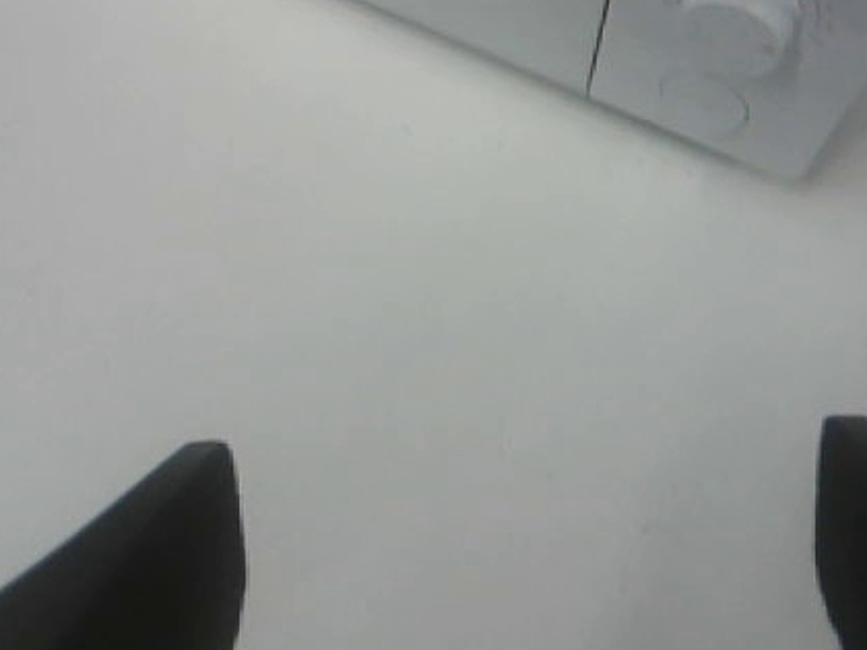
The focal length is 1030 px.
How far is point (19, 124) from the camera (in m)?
0.413
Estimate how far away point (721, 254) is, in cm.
42.1
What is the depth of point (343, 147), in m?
0.423
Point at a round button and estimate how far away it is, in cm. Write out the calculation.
Position in the image: (704, 108)
Opposite edges: (663, 93), (745, 121)
Size in pixels = √((745 - 663)² + (121 - 93)²) = 87 px
Actual size ≈ 3.3 cm
Distance from the camera = focal length · actual size / size in pixels = 1030 · 3.3 / 87 = 39.1 cm
